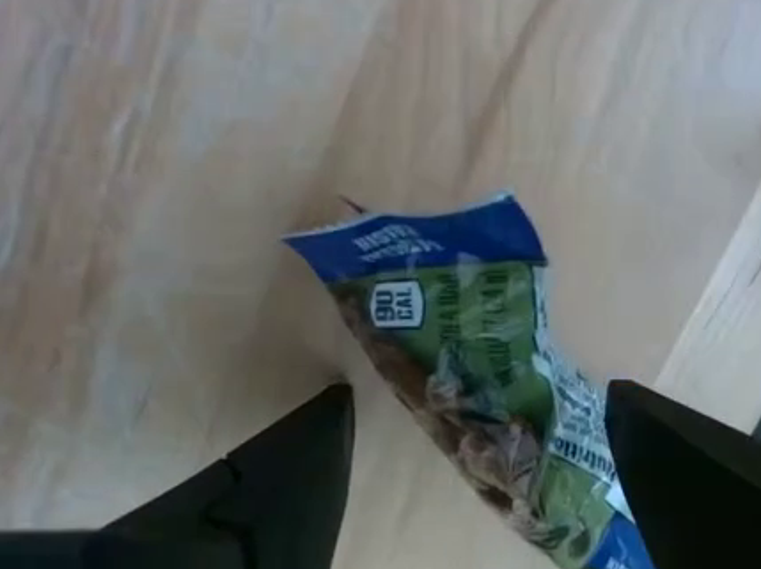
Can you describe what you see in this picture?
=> A crinkled blue, green and brown snack wrapper marked 90 CAL lies on a pale wood-grain surface, with my two black gripper fingers reaching in from the bottom.
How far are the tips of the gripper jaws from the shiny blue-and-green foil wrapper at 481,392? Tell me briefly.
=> 1.2 cm in a straight line.
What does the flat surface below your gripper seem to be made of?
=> It seems to be made of light-coloured wood.
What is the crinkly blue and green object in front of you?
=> A snack wrapper
